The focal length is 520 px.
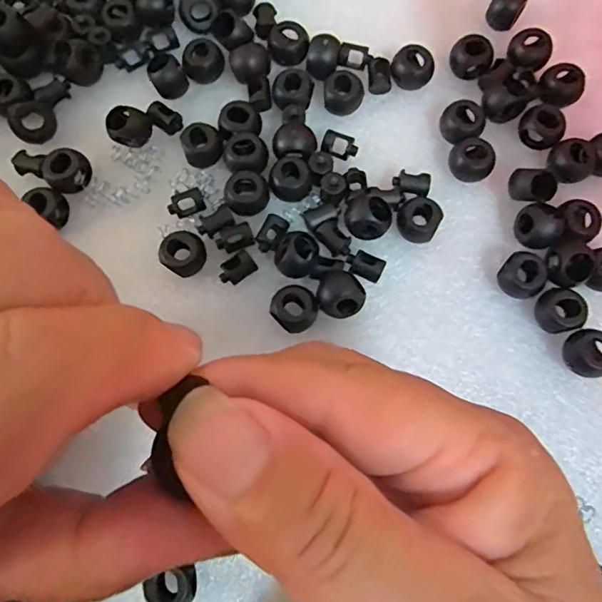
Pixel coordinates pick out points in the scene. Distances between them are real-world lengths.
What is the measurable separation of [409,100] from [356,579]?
0.663 ft

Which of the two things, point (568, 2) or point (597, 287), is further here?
point (568, 2)

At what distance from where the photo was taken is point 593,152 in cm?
21.1

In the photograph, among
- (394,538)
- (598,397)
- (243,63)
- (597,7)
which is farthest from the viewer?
(597,7)

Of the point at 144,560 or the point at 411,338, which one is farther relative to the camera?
the point at 411,338

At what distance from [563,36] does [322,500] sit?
9.69 inches

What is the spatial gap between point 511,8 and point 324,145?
10.4 cm

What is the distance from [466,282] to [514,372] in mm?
40

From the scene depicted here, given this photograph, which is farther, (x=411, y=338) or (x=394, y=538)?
(x=411, y=338)

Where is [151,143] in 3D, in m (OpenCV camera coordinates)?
(-0.063, -0.066, 0.220)

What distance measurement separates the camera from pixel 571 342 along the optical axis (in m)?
0.195

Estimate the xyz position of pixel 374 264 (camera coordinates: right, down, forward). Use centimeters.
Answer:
(2.8, -1.4, 20.0)

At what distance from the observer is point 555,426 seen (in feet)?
0.640

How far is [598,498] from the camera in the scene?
0.616 ft

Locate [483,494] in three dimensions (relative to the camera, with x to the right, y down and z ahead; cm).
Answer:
(3.4, 3.6, 9.7)

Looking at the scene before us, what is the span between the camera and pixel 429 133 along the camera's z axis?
226 millimetres

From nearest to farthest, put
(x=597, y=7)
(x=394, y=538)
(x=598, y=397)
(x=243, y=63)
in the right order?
(x=394, y=538) < (x=598, y=397) < (x=243, y=63) < (x=597, y=7)

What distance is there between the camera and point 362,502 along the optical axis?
0.291 feet

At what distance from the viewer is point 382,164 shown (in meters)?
0.222

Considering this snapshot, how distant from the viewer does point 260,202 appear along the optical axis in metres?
0.212

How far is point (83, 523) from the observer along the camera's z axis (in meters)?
0.098

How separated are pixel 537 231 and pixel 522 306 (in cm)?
2.9

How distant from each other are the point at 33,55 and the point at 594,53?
24.9 centimetres
